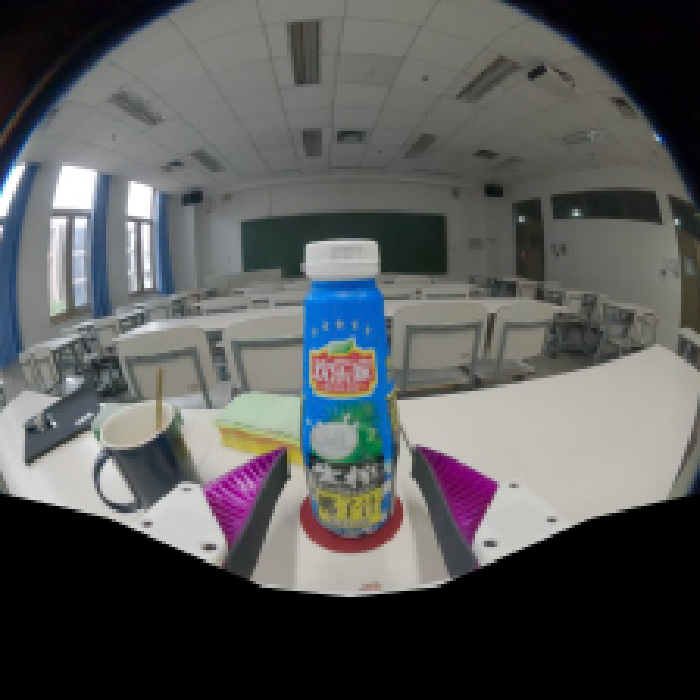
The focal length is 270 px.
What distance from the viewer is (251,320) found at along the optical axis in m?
0.950

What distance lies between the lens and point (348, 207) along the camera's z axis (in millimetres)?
5753

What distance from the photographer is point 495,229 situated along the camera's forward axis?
21.136 ft

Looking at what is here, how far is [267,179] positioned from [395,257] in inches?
139.92

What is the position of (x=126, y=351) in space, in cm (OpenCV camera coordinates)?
(-88.0, 1.0, 80.0)

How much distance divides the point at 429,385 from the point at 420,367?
0.157 metres

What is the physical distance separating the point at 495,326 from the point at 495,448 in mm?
1096

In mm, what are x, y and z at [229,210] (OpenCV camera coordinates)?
(-2800, -3201, 5314)

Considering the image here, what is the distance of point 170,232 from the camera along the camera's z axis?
15.446ft

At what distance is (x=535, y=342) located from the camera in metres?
1.301

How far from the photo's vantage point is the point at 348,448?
154 millimetres

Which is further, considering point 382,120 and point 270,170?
point 270,170

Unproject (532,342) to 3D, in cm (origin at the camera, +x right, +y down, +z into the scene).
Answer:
(102.7, -3.8, 129.3)

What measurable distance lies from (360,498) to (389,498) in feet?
0.093

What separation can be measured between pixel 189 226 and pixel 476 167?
6.437 meters

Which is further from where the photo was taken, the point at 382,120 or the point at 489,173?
the point at 489,173

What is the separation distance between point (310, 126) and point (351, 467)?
4.268m

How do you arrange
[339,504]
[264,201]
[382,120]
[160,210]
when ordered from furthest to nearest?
[264,201], [160,210], [382,120], [339,504]

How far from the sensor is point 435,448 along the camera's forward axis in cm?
29.6

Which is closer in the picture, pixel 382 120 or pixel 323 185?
pixel 382 120

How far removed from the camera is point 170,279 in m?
4.706

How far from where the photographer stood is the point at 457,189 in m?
5.926

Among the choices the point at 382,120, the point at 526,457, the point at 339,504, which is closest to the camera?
the point at 339,504
